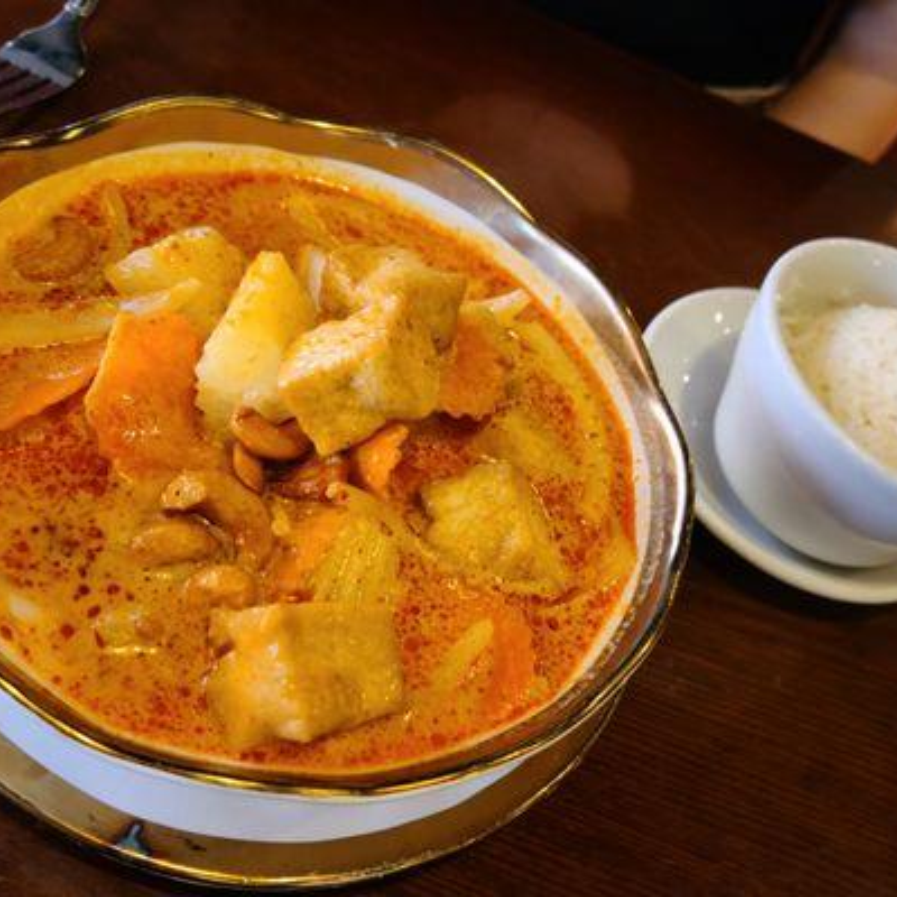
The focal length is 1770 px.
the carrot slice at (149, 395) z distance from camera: 43.1 centimeters
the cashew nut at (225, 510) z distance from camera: 42.1 centimeters
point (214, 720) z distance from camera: 40.1 centimeters
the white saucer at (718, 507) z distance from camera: 51.5 centimeters
